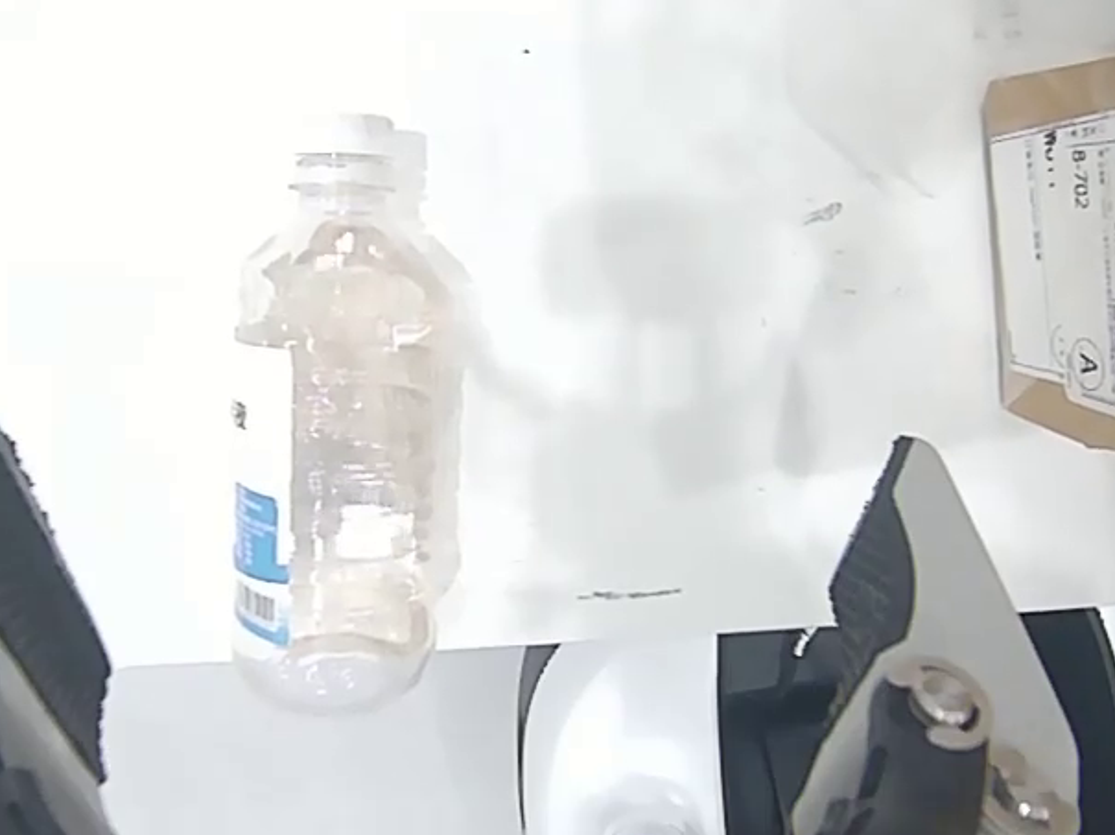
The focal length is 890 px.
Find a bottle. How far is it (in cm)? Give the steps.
Position in the image: (343, 343)
Opposite edges: (329, 708), (357, 117)
Size in the image = sqrt((357 - 329)^2 + (708 - 117)^2) = 592 px
Real size ≈ 18.8 cm
Depth = focal length * real size / size in the image = 890 * 18.8 / 592 = 28.3 cm
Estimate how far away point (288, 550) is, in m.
0.26
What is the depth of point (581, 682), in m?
0.64
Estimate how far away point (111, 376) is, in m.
0.31
